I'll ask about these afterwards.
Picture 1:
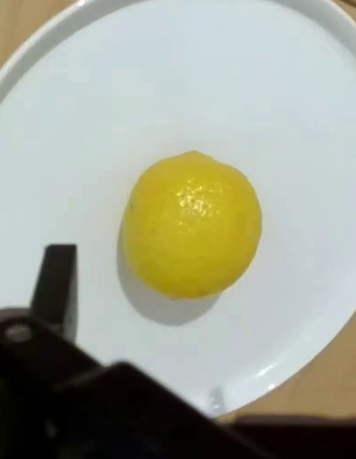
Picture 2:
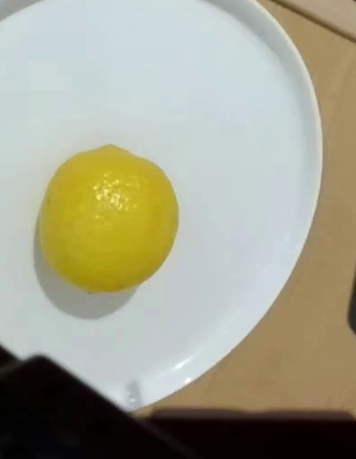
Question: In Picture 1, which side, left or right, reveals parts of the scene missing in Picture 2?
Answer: left

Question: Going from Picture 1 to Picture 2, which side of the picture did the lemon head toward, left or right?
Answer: left

